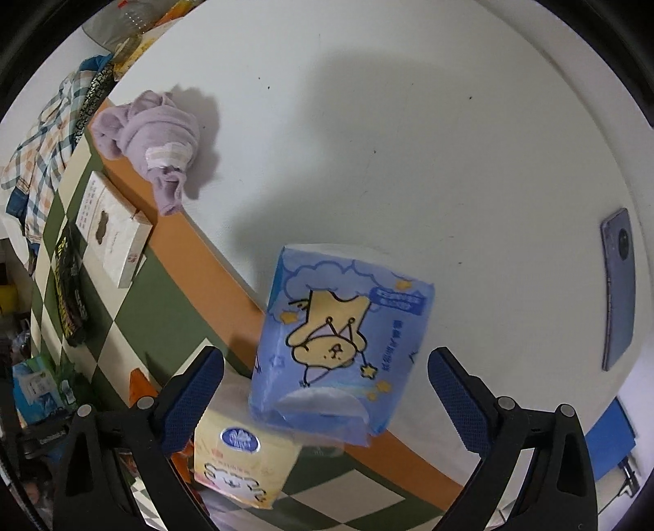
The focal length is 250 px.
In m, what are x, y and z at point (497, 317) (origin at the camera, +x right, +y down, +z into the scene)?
(0.099, 0.023, 0.120)

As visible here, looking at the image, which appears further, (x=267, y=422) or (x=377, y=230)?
(x=377, y=230)

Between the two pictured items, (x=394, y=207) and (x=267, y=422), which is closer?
(x=267, y=422)

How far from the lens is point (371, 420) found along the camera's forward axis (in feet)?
0.32

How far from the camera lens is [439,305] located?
0.402ft

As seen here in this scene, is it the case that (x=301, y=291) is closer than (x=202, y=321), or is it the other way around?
(x=301, y=291)

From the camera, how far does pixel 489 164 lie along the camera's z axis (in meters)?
0.11

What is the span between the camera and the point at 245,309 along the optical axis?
132 millimetres

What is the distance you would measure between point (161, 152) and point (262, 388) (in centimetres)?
12.2

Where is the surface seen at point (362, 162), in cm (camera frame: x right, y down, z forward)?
(1.9, -5.8, 11.8)

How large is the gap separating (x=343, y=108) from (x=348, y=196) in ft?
0.17

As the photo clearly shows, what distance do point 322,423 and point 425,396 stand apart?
0.07 meters

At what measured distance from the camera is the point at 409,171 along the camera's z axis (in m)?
0.12

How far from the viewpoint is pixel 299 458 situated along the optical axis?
14.3 cm

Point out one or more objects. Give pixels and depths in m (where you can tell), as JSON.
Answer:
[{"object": "phone", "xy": [619, 286]}, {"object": "plaid shirt", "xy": [37, 163]}, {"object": "yellow tissue pack", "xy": [241, 462], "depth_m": 0.096}, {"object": "bear drawing", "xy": [339, 347], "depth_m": 0.092}]

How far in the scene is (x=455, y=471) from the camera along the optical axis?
0.13 m

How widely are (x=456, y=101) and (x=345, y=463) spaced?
243mm

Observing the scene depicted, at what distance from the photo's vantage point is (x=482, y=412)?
0.200 ft
